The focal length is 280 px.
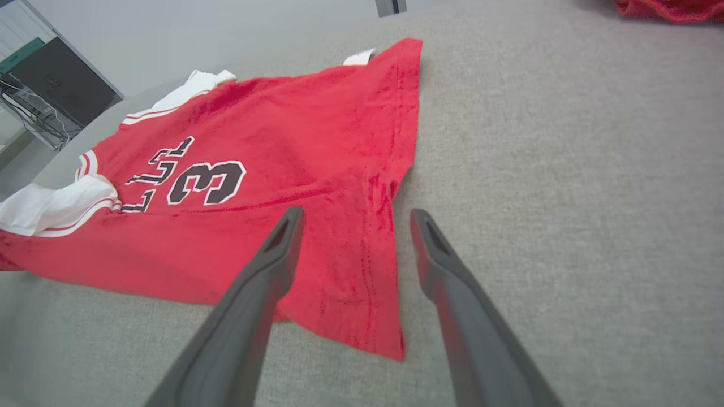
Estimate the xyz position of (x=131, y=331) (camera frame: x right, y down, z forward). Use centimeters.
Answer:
(-15.9, 9.2, 18.6)

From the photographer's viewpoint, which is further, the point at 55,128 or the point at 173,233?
the point at 55,128

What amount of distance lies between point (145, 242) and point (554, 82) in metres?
0.319

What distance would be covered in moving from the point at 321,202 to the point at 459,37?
211mm

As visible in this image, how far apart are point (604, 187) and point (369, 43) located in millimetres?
269

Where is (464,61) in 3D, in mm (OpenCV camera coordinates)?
(86, -115, 230)

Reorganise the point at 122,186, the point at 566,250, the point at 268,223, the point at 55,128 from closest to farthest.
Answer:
the point at 566,250, the point at 268,223, the point at 122,186, the point at 55,128

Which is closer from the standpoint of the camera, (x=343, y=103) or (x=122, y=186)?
(x=343, y=103)

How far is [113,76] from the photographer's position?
3.016 ft

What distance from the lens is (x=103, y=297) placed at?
8.31 inches

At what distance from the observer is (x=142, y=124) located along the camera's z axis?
34.0cm

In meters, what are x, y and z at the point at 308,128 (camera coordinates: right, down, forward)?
(-0.043, -0.059, 0.228)

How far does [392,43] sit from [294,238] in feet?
0.893

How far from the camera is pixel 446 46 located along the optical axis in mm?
253

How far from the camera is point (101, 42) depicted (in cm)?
81.7

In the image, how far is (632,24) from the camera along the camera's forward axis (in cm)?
20.1

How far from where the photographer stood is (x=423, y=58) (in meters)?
0.251

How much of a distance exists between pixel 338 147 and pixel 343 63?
0.140 metres

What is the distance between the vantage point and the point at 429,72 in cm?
23.4

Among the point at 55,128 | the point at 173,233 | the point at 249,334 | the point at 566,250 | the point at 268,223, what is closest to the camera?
the point at 249,334

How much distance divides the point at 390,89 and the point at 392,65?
0.022m

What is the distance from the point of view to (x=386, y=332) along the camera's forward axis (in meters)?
0.131

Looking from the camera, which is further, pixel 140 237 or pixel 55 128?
pixel 55 128
